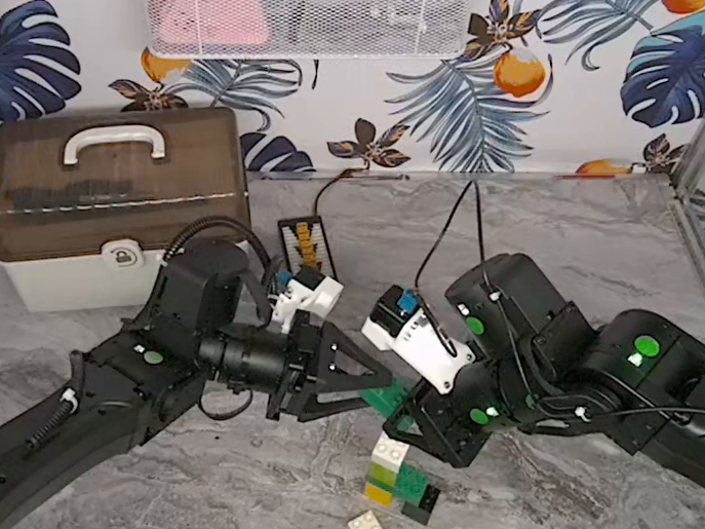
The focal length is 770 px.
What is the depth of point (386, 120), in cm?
118.7
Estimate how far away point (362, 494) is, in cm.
90.2
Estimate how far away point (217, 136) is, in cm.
99.8
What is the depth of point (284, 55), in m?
1.118
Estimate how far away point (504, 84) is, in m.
1.130
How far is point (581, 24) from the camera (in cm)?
105.5
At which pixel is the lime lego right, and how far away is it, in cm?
(412, 483), 85.8 cm
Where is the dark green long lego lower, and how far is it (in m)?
(387, 400), 0.694 m
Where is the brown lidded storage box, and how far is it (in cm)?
(89, 206), 90.1 cm
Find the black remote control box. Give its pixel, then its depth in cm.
(306, 242), 112.5 cm
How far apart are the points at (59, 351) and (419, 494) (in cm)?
50.7
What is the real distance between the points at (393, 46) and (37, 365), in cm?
61.5
